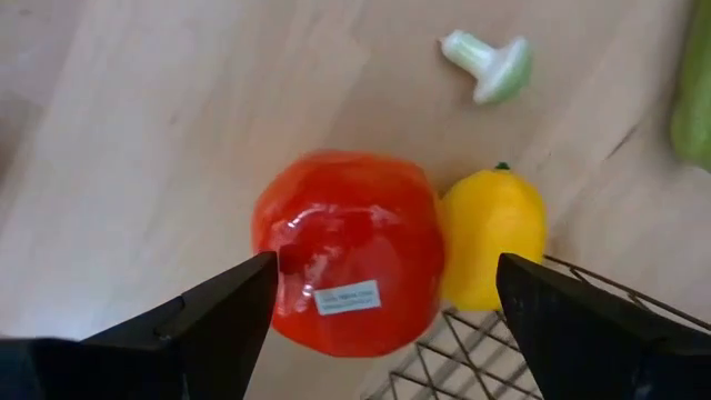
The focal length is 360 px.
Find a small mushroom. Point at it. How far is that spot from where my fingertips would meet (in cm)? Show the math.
Where the fingertips would meet: at (392, 266), depth: about 11.0 cm
Small mushroom: at (500, 66), depth: about 14.5 cm
Ahead = object depth - fingertip depth = 14.5 - 11.0 = 3.5 cm
Right of the fingertips: about 4.7 cm
Down from the fingertips: about -7.5 cm
Straight-line distance = sqrt(ahead^2 + right^2 + down^2) = sqrt(3.5^2 + 4.7^2 + (-7.5)^2) = 9.5 cm
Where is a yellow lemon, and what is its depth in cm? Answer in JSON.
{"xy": [492, 203], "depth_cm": 15.5}
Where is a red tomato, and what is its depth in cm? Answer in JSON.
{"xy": [344, 217], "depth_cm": 12.2}
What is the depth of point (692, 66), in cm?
17.2
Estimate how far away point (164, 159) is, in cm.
15.4
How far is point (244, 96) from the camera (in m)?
0.147
